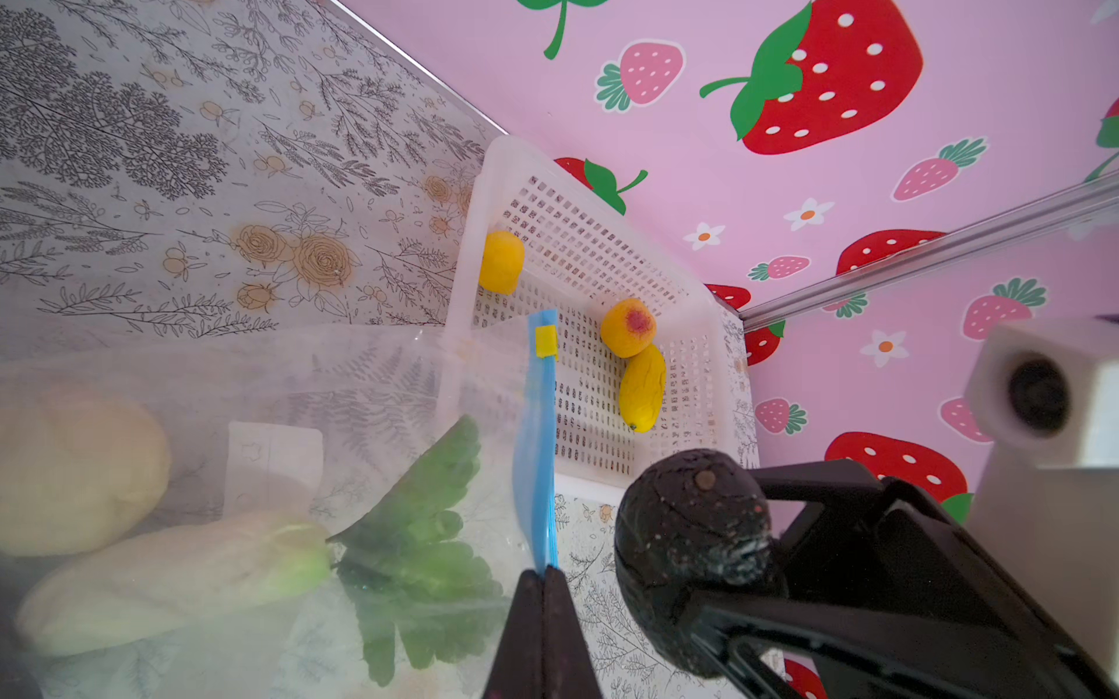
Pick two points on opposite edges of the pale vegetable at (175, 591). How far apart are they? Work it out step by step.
True span ~ 4.4 cm
Endpoints: (158, 531), (185, 625)
Apparent span = sqrt((185 - 158)**2 + (625 - 531)**2) = 98 px
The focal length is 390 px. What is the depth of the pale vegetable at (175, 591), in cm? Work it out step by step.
Depth = focal length * true span / apparent span = 390 * 4.4 / 98 = 17.5 cm
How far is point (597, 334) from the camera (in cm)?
49.4
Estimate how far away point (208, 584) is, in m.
0.187
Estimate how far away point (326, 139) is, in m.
0.338
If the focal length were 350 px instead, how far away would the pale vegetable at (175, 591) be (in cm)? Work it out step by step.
Depth = focal length * true span / apparent span = 350 * 4.4 / 98 = 15.7 cm
